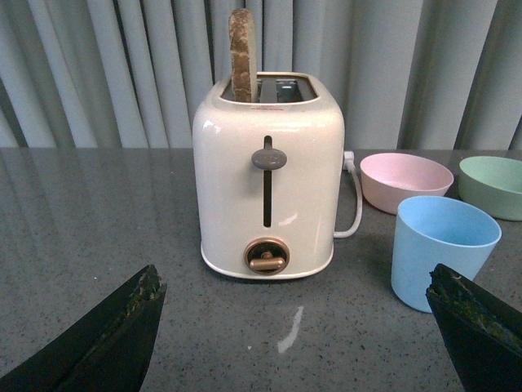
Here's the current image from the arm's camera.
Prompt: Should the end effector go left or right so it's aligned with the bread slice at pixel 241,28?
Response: Easy: left.

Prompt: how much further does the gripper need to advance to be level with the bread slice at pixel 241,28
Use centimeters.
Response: It's 24.1 cm.

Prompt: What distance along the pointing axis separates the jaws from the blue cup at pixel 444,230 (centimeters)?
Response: About 16.6 cm along the axis.

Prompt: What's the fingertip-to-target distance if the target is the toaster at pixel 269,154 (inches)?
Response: It's 5.1 in.

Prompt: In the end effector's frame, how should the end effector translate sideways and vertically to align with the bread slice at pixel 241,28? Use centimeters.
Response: It's 2.6 cm left and 5.6 cm up.

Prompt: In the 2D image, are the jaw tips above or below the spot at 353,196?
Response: The jaw tips appear below the spot at 353,196 in the 2D image.

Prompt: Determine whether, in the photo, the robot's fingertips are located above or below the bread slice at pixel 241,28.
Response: In the photo, the robot's fingertips are below the bread slice at pixel 241,28.

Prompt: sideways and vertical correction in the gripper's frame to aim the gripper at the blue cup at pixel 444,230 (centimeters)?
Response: It's 16.1 cm right and 10.7 cm down in the gripper's frame.

